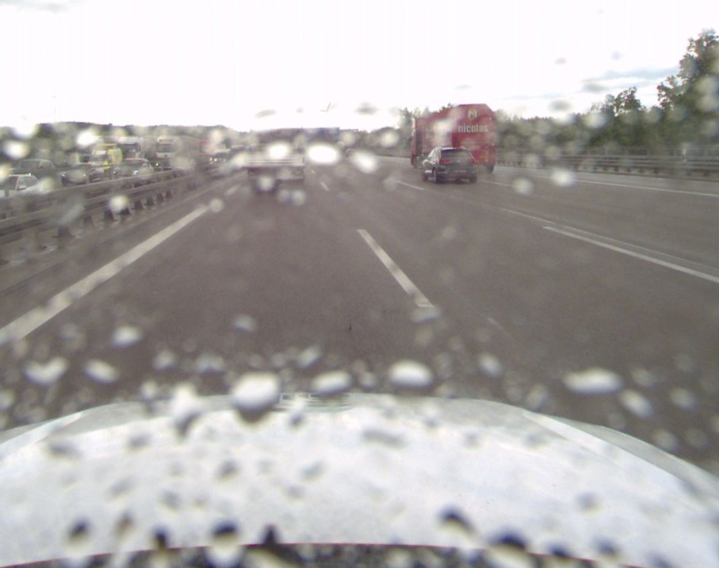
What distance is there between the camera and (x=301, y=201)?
1834 centimetres

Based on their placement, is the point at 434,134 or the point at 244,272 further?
the point at 434,134

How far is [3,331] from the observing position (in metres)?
5.32

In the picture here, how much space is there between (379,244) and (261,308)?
13.9ft

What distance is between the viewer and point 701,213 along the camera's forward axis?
14421mm

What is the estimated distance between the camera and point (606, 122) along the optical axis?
229ft

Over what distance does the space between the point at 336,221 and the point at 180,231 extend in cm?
315

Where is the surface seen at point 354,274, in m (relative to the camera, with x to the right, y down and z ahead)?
(-0.10, -0.13, 7.83)

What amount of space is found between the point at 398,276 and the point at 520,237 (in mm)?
3872

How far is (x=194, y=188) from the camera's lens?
2329 centimetres

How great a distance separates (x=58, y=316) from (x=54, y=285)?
4.98 ft

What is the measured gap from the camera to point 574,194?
20.2 m

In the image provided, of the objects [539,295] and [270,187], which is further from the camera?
[270,187]

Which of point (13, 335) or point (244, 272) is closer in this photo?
point (13, 335)

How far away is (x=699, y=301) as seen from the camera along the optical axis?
6.59m

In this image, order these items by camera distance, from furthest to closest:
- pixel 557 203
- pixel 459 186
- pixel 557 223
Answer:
pixel 459 186 > pixel 557 203 > pixel 557 223

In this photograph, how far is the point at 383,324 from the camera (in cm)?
579

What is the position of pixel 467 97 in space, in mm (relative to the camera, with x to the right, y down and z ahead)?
(6073, -10479, 37066)

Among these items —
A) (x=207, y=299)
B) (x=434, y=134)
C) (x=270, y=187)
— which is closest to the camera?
(x=207, y=299)

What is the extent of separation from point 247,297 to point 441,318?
196 centimetres

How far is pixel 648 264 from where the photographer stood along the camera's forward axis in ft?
28.6

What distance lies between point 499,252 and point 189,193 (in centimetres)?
1393

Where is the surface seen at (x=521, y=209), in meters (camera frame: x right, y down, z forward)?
(3.67, -1.77, 15.73)
